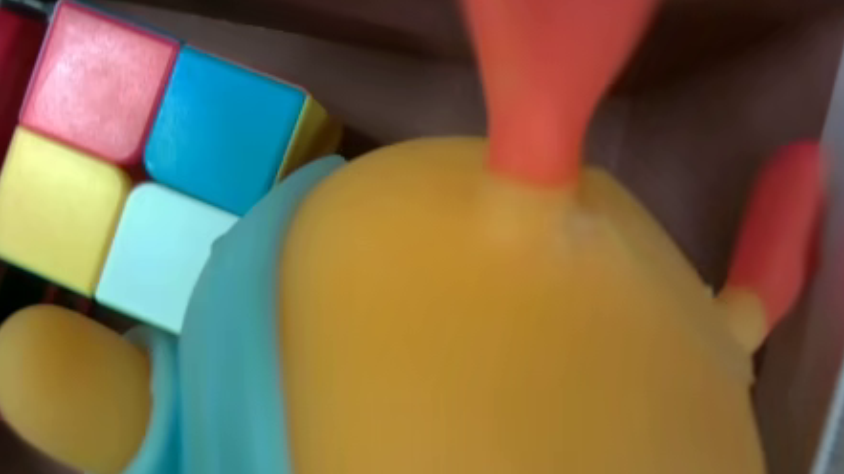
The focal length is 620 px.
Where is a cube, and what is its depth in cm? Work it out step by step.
Location: (60, 193)
Edge pixels: (33, 273), (76, 150)
Size in the image = √((76 - 33)² + (273 - 150)²) = 130 px
Actual size ≈ 2.3 cm
Distance = focal length · actual size / size in the image = 620 · 2.3 / 130 = 11.0 cm
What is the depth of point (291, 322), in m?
0.065
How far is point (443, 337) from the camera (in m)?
0.062
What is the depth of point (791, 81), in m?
0.091
